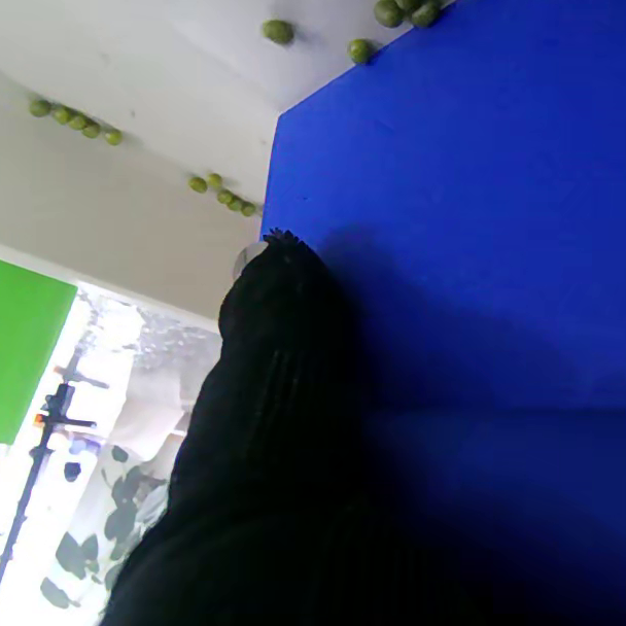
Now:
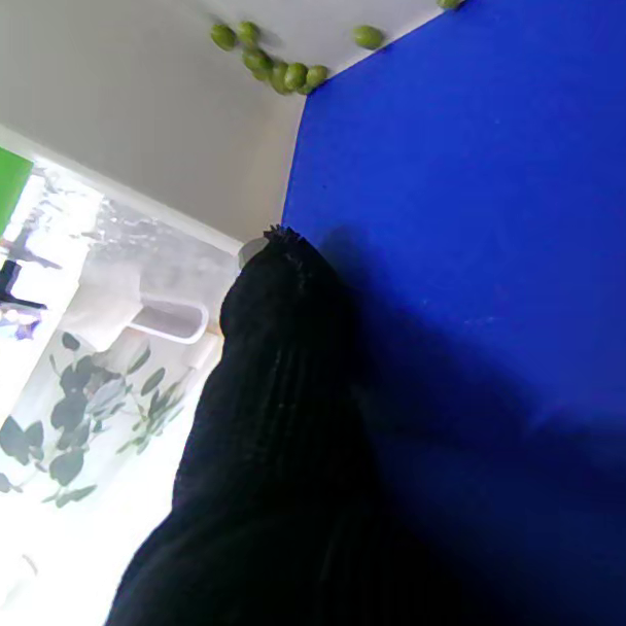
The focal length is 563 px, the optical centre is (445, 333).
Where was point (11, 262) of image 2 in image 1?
[65, 384]
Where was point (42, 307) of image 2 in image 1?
[93, 424]
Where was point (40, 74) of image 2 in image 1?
[74, 224]
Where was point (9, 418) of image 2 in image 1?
[66, 534]
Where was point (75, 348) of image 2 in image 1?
[124, 460]
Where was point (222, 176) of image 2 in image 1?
[205, 276]
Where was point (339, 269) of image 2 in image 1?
on the gripper
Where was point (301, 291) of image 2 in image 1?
on the gripper
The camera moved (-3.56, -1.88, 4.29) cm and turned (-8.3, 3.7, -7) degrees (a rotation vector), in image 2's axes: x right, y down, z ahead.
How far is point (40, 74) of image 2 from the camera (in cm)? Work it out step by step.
Match in image 1: (74, 224)
Lens distortion: small
Corrected for the turn = (74, 224) rotated by (8.3, -3.7, 7) degrees = (23, 77)
Parallax in x = 23 - 40 = -17 px
Pixels from centre = 23 - 445 = -422 px
Depth = (focal length × move right - pixels from centre × move ahead) / parallax = (563 × (-3.56) - (-422) × 4.29) / (-17) = (-2004.28 - (-1810.38)) / (-17) = -193.9 / (-17) = 11.4 cm
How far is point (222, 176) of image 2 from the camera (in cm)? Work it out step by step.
Match in image 1: (205, 276)
Lens distortion: small
Corrected for the turn = (205, 276) rotated by (8.3, -3.7, 7) degrees = (167, 156)
Parallax in x = 167 - 222 = -55 px
Pixels from centre = 167 - 445 = -278 px
Depth = (focal length × move right - pixels from centre × move ahead) / parallax = (563 × (-3.56) - (-278) × 4.29) / (-55) = (-2004.28 - (-1192.62)) / (-55) = -811.66 / (-55) = 14.8 cm
